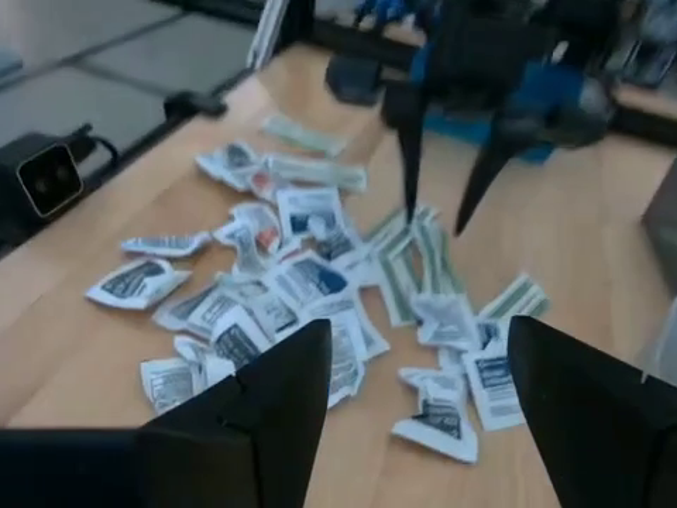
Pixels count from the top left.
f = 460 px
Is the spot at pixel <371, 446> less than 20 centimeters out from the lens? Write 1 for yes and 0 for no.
0
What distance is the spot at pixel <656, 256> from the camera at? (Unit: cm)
40.2 centimeters
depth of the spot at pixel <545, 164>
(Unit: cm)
49.7 centimeters
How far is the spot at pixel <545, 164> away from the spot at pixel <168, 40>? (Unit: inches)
102.2 inches
